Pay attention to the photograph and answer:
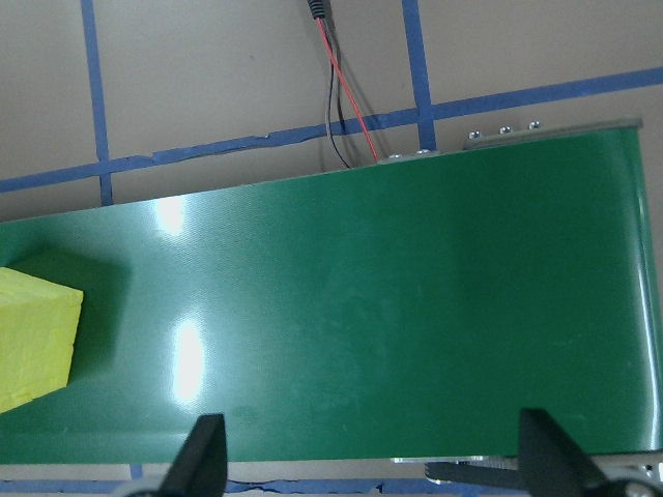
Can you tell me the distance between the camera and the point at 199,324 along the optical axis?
268mm

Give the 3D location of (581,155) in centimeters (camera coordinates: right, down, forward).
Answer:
(11.7, -4.4, 22.8)

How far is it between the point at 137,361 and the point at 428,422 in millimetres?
166

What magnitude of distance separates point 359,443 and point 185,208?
15.8 cm

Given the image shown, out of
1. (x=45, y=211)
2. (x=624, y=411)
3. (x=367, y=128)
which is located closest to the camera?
(x=624, y=411)

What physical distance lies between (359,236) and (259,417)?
112mm

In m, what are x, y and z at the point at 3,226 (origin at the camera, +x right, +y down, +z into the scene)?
(-0.205, -0.013, 0.294)

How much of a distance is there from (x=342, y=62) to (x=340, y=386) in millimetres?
211

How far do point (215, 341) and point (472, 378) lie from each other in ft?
0.453

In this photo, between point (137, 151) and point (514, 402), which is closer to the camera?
point (514, 402)

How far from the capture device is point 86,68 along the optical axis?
0.364 m

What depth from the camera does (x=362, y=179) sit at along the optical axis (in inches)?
9.84

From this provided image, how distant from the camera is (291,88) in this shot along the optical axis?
331 millimetres

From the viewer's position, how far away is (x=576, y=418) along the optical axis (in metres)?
0.225

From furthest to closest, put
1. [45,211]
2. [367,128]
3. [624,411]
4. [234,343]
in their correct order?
[45,211] → [367,128] → [234,343] → [624,411]

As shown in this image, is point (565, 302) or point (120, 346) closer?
point (565, 302)

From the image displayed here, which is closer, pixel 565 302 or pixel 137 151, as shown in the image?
pixel 565 302

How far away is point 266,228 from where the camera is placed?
10.28 inches

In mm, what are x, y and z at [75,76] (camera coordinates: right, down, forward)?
(-200, -132, 366)

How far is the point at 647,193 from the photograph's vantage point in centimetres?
28.5

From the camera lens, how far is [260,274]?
26.2cm

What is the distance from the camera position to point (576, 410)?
22.6 centimetres

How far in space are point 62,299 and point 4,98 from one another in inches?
8.49
